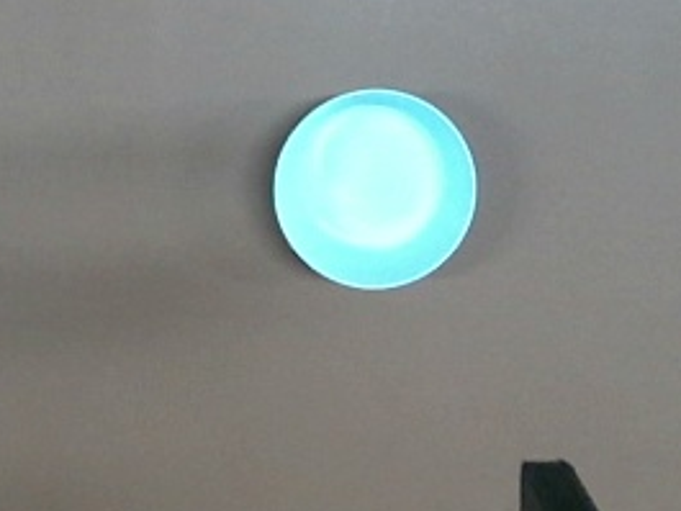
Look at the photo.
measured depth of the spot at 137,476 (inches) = 25.7
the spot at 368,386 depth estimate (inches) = 25.5
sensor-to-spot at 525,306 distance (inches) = 25.2
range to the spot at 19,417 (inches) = 25.2
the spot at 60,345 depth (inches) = 24.8
